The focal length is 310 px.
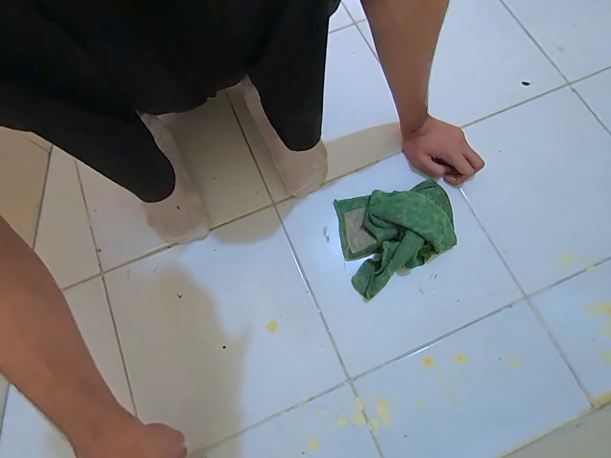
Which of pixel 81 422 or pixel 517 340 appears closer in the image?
pixel 81 422

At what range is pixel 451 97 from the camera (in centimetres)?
81.3

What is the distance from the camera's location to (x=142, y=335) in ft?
1.961

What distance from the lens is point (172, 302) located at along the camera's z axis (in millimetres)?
643

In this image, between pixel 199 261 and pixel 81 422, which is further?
pixel 199 261

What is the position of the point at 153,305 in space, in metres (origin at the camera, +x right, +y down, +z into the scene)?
(-0.311, 0.155, 0.629)

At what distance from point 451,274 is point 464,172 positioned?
0.168 meters

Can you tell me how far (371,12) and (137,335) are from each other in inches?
25.31

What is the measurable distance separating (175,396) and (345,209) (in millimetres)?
457

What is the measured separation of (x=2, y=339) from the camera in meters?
0.266

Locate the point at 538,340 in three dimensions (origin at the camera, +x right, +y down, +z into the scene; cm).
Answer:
(33.5, 16.1, 44.5)

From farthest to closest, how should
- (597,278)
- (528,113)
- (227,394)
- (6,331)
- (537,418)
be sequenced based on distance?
(528,113) → (227,394) → (597,278) → (537,418) → (6,331)

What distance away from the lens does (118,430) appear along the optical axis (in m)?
0.288

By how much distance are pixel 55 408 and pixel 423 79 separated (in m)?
0.555

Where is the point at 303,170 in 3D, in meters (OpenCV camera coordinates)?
(-0.003, -0.100, 0.526)

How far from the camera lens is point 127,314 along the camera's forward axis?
23.73 inches

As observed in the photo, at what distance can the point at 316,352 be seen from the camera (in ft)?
1.503

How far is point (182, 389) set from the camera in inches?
22.51

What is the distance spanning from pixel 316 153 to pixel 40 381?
44.1 centimetres

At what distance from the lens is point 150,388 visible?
0.558m

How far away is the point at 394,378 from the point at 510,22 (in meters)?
0.762

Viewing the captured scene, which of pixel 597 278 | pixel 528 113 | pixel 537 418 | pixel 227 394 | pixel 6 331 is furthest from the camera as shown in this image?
pixel 528 113
